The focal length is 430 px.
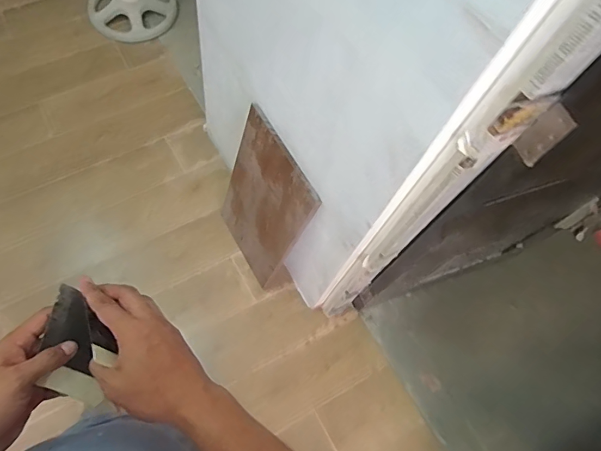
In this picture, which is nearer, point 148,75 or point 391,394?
point 391,394

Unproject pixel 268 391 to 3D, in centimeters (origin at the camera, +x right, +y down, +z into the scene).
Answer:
(-11.2, 56.4, 145.5)

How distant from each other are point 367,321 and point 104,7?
1.894 m

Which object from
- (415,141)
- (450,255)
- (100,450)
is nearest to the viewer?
(100,450)

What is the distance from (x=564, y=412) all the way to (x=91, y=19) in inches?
100.52

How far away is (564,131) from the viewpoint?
62.3 centimetres

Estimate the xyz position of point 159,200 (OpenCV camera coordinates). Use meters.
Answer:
(-0.564, -0.098, 1.668)

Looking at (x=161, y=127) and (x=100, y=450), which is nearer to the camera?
(x=100, y=450)

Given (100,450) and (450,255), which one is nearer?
(100,450)

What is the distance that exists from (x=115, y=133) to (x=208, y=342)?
997 millimetres

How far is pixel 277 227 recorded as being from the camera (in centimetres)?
129.6

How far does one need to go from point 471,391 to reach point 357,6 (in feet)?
4.805

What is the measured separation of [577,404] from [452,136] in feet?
4.562

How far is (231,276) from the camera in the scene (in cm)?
156.3

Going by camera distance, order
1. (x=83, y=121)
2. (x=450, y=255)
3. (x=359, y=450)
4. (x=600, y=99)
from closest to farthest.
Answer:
(x=600, y=99)
(x=450, y=255)
(x=359, y=450)
(x=83, y=121)

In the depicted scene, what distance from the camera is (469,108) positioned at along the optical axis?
1.974ft

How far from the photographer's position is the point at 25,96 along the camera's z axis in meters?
1.857

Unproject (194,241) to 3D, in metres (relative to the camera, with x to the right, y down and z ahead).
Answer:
(-0.406, 0.060, 1.605)

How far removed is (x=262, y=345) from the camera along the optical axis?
149.3 cm

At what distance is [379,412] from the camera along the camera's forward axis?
4.723 ft

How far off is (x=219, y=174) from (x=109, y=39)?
95.7 cm

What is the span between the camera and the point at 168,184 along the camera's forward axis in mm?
1701

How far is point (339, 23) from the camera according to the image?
0.746 m
